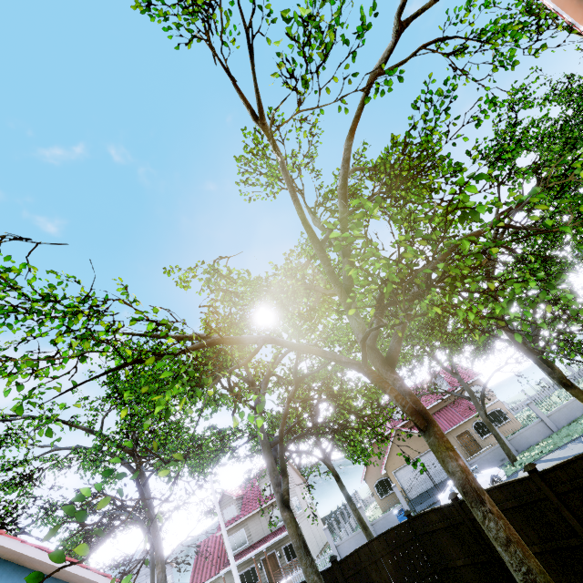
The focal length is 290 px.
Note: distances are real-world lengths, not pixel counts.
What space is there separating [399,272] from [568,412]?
29.2 metres

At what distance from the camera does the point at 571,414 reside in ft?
76.4

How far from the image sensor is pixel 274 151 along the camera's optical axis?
6883 millimetres

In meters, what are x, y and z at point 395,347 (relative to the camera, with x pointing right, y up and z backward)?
(2.62, -1.41, -7.32)

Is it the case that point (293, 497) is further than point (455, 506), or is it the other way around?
point (293, 497)

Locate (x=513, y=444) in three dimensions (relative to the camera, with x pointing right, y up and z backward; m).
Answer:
(17.87, -12.29, -23.48)

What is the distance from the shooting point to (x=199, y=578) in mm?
29578

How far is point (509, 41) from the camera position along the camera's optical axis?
25.0 feet

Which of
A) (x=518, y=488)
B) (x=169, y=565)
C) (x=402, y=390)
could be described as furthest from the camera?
(x=169, y=565)

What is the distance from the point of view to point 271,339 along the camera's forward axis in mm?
6477

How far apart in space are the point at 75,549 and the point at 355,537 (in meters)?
28.4

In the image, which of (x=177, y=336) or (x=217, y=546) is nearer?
(x=177, y=336)

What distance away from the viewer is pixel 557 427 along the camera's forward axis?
23156mm

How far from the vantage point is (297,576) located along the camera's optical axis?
999 inches

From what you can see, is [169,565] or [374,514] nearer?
[374,514]

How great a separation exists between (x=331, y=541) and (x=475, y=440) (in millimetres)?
18293

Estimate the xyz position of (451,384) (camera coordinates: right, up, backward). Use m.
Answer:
(19.73, -11.52, -35.97)

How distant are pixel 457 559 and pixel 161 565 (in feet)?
84.1

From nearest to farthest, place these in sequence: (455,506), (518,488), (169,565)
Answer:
1. (518,488)
2. (455,506)
3. (169,565)

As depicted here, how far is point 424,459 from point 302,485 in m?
15.7

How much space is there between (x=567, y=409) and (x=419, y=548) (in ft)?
71.9

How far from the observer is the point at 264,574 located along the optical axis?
27.7 m

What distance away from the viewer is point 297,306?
1017cm
